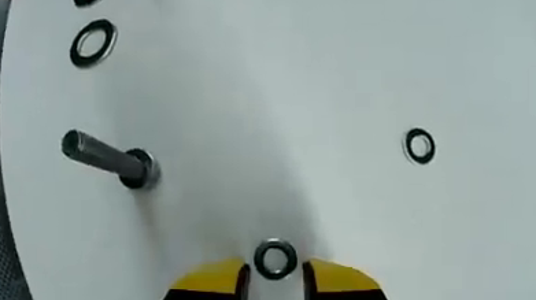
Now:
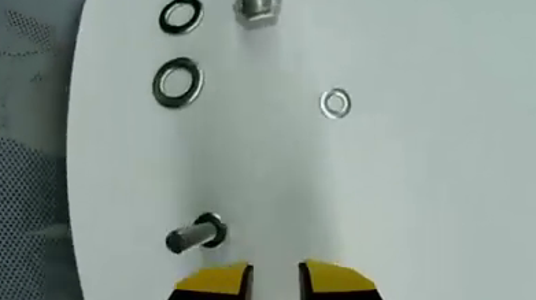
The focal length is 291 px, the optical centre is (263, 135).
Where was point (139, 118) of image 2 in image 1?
[59, 87]
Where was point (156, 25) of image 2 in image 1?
[72, 2]
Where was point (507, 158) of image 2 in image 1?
[456, 44]
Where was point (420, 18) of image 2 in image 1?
out of view
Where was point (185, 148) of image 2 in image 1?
[105, 100]
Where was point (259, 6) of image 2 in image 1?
out of view
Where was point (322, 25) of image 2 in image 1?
out of view
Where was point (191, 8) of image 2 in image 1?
out of view
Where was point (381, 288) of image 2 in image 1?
[359, 205]
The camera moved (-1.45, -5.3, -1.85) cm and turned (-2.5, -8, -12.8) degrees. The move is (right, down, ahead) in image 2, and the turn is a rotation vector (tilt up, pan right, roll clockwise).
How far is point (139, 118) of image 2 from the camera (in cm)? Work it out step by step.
Match in image 1: (59, 87)
Lens distortion: too large to triangulate
Estimated depth ≈ 18.6 cm
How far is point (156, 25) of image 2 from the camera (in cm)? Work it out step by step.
Match in image 1: (72, 2)
Lens distortion: too large to triangulate
Estimated depth ≈ 20.3 cm
